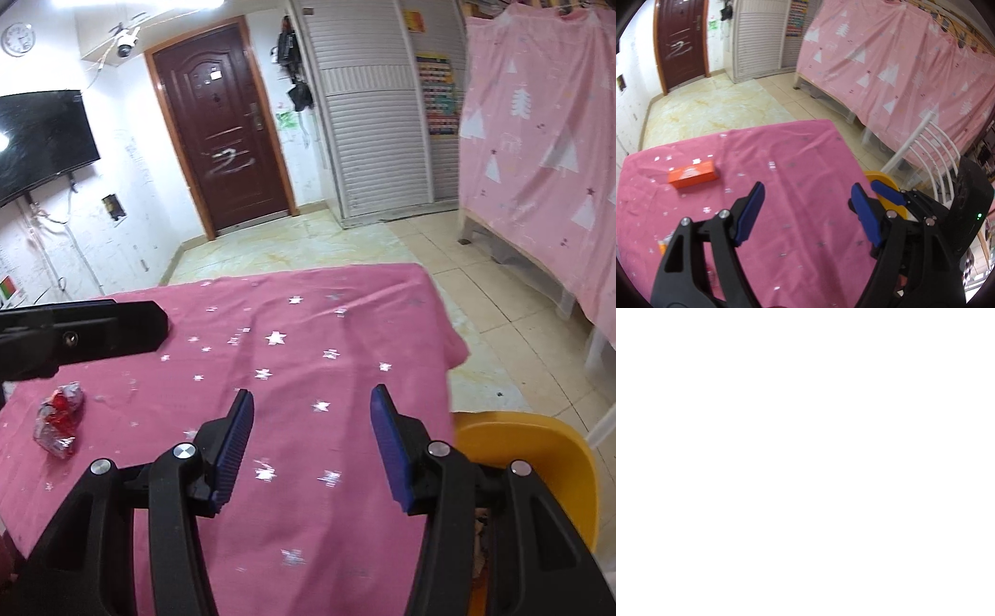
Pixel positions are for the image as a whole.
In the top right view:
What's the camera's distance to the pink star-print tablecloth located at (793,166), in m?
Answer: ~0.251 m
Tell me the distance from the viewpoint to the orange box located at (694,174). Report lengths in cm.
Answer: ~17.3 cm
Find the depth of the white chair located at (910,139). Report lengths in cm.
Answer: ~49.4 cm
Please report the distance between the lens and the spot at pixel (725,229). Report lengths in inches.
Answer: ~2.4 in
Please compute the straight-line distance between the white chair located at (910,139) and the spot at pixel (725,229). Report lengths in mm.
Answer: ~647 mm
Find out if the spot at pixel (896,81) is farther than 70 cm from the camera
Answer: yes
